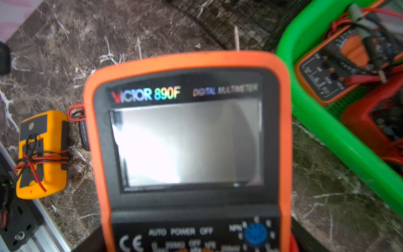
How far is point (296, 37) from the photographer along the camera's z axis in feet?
0.521

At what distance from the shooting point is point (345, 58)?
0.636 ft

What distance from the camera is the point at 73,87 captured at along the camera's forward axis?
0.295 m

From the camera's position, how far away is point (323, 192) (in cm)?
22.1

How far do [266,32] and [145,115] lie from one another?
11.79 inches

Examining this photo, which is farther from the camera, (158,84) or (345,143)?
(345,143)

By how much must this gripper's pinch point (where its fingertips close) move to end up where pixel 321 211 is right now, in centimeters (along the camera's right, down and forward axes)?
(18.8, 7.1, 12.3)

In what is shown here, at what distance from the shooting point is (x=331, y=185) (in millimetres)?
221

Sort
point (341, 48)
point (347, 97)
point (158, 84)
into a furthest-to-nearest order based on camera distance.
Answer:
1. point (347, 97)
2. point (341, 48)
3. point (158, 84)

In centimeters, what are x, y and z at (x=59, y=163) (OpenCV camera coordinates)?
(-24.6, 6.0, 24.8)

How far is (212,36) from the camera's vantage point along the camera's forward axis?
0.901 feet

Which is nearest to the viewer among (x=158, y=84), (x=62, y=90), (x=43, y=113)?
(x=158, y=84)

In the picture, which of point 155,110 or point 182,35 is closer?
point 155,110

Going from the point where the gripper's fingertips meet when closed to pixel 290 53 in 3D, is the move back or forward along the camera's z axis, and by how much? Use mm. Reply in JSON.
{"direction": "forward", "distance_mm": 63}

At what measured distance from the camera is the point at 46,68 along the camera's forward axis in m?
0.309

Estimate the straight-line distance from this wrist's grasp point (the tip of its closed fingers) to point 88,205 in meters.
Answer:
0.275

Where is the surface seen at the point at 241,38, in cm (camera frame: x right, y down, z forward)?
(7.9, -15.5, 26.7)

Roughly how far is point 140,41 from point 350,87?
0.365 m

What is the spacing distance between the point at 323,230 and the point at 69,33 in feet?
1.955

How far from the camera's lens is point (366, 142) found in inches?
7.39

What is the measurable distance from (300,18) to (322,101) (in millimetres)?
113

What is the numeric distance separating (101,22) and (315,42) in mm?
420

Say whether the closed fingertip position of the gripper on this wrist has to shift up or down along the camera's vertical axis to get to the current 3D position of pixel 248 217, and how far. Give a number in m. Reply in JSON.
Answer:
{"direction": "up", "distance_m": 0.018}

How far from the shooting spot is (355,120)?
0.615 ft

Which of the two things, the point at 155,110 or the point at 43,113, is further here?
the point at 43,113

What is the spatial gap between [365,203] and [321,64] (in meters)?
0.207

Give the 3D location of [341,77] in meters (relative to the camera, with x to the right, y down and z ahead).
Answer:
(0.203, -0.065, 0.201)
